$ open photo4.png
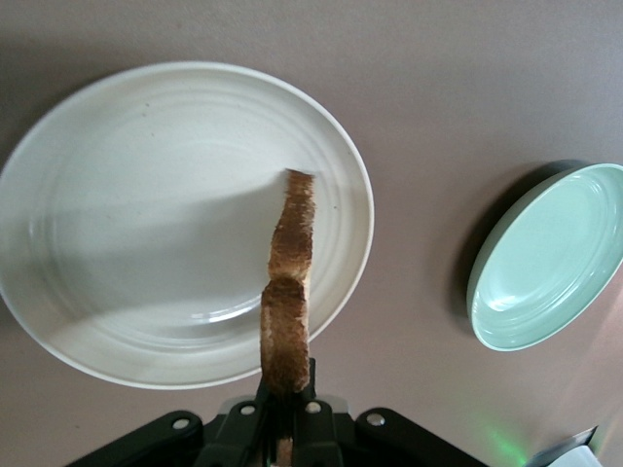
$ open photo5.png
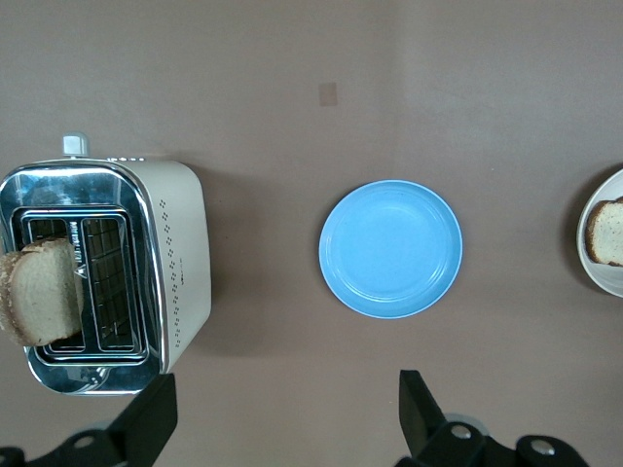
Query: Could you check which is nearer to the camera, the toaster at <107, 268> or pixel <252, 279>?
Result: toaster at <107, 268>
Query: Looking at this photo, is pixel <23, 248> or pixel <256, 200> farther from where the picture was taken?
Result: pixel <256, 200>
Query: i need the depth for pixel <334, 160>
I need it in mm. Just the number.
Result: 522
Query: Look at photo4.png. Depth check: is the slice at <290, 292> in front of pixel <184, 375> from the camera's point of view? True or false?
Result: true
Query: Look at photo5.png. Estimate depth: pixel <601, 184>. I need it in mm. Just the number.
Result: 520
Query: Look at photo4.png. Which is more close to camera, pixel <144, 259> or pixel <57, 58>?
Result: pixel <57, 58>
